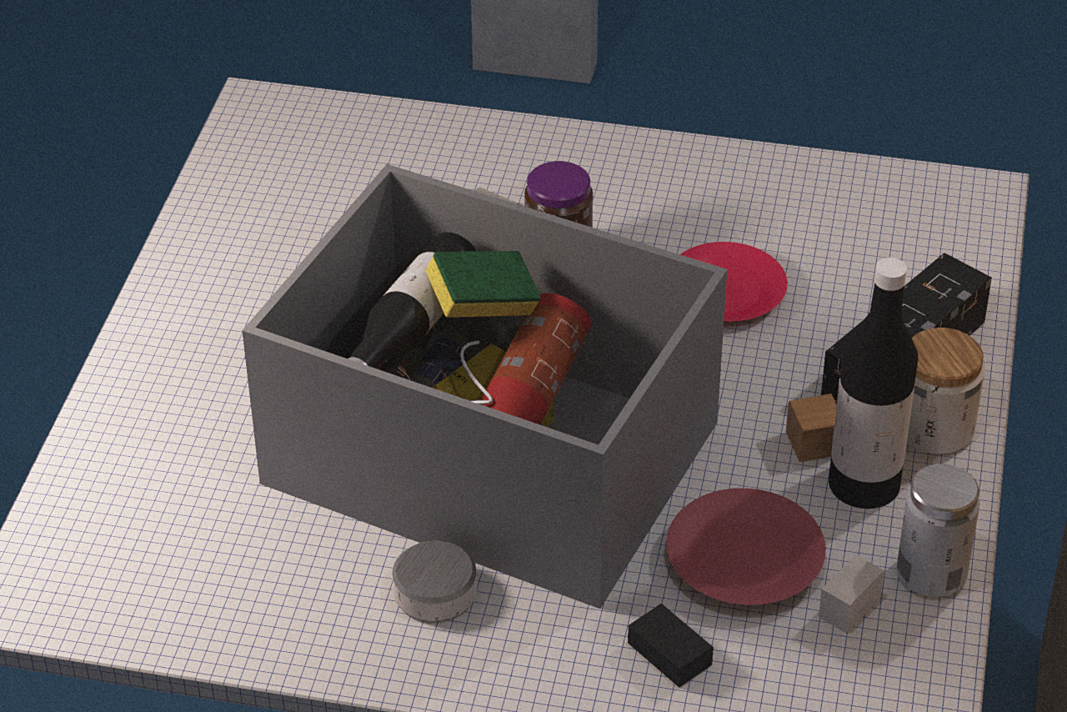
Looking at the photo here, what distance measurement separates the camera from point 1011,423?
3882mm

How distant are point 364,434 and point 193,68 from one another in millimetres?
2296

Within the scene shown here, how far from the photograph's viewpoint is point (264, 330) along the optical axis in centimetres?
245.5

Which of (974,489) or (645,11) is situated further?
(645,11)

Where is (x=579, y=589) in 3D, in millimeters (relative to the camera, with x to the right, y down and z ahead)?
(47, 236, 2442)

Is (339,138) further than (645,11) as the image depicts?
No

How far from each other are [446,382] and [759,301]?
407mm

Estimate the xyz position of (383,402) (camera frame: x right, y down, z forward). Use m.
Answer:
(-0.149, 0.046, 2.399)

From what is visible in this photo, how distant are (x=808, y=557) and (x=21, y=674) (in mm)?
1474

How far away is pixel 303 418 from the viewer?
2.474 metres

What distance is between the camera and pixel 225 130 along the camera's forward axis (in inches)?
119.44

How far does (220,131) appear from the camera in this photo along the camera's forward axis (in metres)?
3.033

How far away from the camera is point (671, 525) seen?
2502mm

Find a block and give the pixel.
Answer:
(811, 426)

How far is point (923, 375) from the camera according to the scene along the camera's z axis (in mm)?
2539

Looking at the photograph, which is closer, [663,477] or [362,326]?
[663,477]

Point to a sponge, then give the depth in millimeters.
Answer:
(483, 283), 2520 millimeters

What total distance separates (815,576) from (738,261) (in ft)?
1.664

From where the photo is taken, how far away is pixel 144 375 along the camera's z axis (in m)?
2.704
